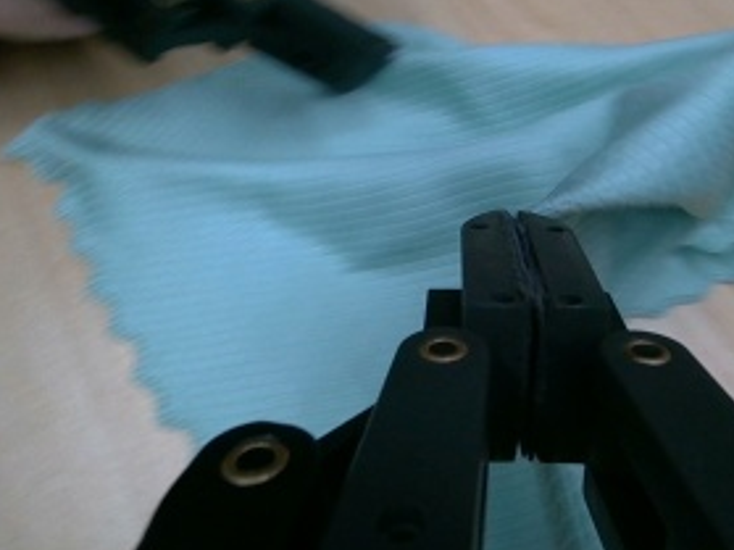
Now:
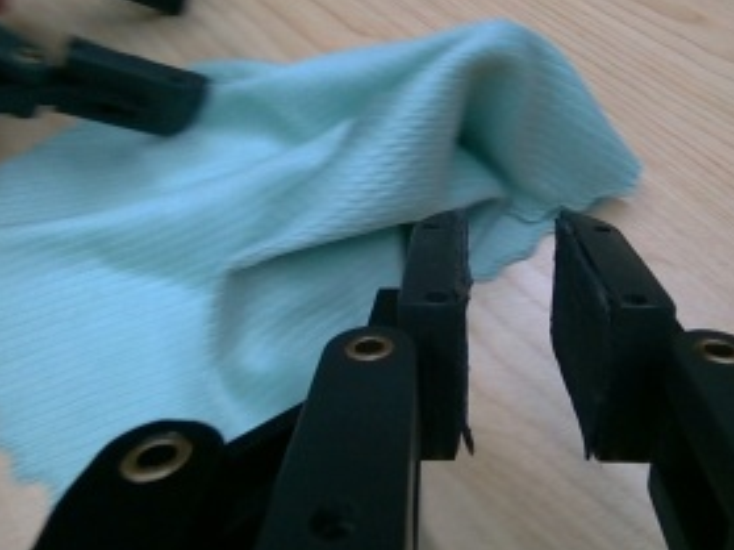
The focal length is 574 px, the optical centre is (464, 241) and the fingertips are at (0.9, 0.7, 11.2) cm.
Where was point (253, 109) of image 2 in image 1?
[439, 85]
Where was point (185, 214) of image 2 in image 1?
[364, 185]
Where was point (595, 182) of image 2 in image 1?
out of view
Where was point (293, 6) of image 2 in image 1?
out of view
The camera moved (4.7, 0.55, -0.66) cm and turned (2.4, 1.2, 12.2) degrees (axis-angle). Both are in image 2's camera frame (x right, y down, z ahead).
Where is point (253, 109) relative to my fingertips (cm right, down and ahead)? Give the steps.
Same point in image 1: (439, 85)
Lens distortion: small
With the camera's turn undone = (439, 85) rotated by (-2.4, -1.2, -12.2) degrees = (398, 120)
Disparity in x = 398 − 253 = 145 px
Pixels from centre = 398 − 464 = -66 px
Depth = (focal length × move right − pixels from centre × move ahead) / disparity = (574 × 4.7 − (-66) × (-0.66)) / 145 = (2697.8 − 43.56) / 145 = 2654.24 / 145 = 18.3 cm
Right of the camera = (x − centre x) × depth / focal length = (253 − 464) × 18.3 / 574 = -6.7 cm
Down from the camera = (y − centre y) × depth / focal length = (109 − 241) × 18.3 / 574 = -4.2 cm
From the fingertips = (right, down, depth) − fingertips = (-6.7, -4.2, 18.3) − (0.9, 0.7, 11.2) = (-7.6, -4.9, 7.1) cm
If I closed now, would that point be between the fingertips? no
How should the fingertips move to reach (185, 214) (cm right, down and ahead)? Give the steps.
Same point in image 1: (364, 185)
Lens distortion: small
With the camera's turn undone = (364, 185) rotated by (-2.4, -1.2, -12.2) degrees = (345, 233)
Disparity in x = 345 − 185 = 160 px
Pixels from centre = 345 − 464 = -119 px
Depth = (focal length × move right − pixels from centre × move ahead) / disparity = (574 × 4.7 − (-119) × (-0.66)) / 160 = (2697.8 − 78.54) / 160 = 2619.26 / 160 = 16.4 cm
Right of the camera = (x − centre x) × depth / focal length = (185 − 464) × 16.4 / 574 = -8.0 cm
Down from the camera = (y − centre y) × depth / focal length = (214 − 241) × 16.4 / 574 = -0.8 cm
From the fingertips = (right, down, depth) − fingertips = (-8.0, -0.8, 16.4) − (0.9, 0.7, 11.2) = (-8.9, -1.5, 5.2) cm
If I closed now, would that point be between the fingertips? no
